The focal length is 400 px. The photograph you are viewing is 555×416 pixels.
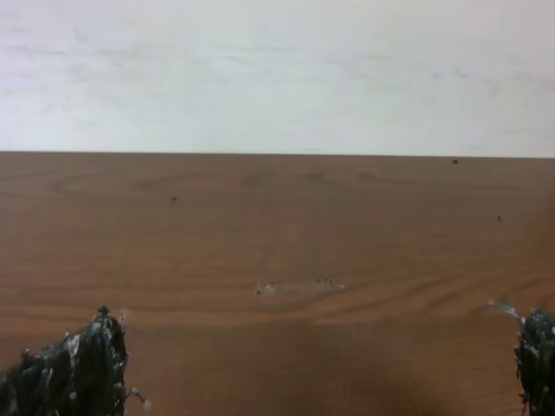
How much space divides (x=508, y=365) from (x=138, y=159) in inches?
20.32

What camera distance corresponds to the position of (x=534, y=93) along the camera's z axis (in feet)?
1.900

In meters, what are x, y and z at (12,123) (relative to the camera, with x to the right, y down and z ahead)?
(-0.364, -0.117, 0.580)

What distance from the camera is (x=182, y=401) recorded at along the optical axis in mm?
267

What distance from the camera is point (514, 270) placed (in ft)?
1.264

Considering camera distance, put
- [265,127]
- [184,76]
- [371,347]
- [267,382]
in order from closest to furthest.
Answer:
[267,382] < [371,347] < [184,76] < [265,127]

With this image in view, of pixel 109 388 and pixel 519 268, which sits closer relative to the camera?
pixel 109 388

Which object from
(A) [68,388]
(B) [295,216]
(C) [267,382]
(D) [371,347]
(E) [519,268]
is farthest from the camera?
(B) [295,216]

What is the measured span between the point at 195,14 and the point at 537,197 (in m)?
0.525

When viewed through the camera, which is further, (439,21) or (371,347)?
(439,21)

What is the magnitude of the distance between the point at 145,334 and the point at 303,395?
5.15 inches

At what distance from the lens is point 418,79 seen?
0.565m

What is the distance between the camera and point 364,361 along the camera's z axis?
11.49 inches

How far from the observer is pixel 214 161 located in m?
0.590

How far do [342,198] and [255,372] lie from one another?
275 mm

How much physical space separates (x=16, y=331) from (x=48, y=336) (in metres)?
0.026

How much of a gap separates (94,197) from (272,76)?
280 millimetres

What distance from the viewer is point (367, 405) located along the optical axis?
262 mm

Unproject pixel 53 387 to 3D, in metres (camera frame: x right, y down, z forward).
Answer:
(-0.041, 0.033, 0.076)

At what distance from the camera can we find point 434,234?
1.436 feet

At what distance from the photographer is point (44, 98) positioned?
56.4 centimetres

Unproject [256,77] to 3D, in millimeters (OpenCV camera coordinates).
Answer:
(-27, -183, 557)

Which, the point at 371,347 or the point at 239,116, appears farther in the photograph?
the point at 239,116
